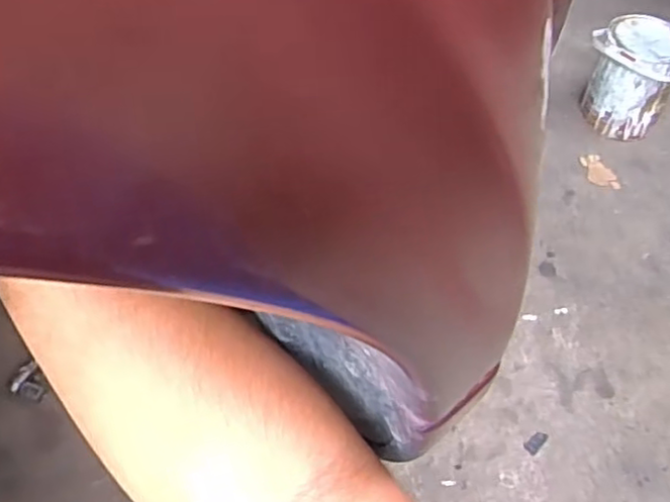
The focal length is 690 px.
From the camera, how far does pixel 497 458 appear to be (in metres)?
0.95

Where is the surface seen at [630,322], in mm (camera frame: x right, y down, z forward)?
(481, 117, 1085)

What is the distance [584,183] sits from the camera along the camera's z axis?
4.123 feet

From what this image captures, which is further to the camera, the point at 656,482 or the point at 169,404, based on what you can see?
the point at 656,482

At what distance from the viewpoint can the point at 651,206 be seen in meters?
1.22

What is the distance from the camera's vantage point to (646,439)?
0.95 meters

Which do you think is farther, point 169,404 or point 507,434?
point 507,434

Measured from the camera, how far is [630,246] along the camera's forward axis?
1.17 meters

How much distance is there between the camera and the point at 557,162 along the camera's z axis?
129.4cm

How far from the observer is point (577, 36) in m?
1.52

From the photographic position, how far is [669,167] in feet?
4.15

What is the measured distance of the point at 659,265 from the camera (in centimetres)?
114.8

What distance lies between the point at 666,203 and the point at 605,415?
457mm

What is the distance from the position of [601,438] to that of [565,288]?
270mm

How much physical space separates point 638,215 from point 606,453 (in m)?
0.47

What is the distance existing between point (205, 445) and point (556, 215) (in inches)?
40.16

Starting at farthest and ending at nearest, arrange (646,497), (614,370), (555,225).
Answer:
(555,225) > (614,370) > (646,497)

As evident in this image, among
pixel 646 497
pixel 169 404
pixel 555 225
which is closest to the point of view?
pixel 169 404

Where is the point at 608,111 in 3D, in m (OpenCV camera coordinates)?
(0.547, -0.279, 1.327)

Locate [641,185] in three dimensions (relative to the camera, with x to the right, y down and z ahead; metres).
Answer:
(0.571, -0.123, 1.236)

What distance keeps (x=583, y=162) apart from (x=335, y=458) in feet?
3.69

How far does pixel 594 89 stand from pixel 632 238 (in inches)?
13.73
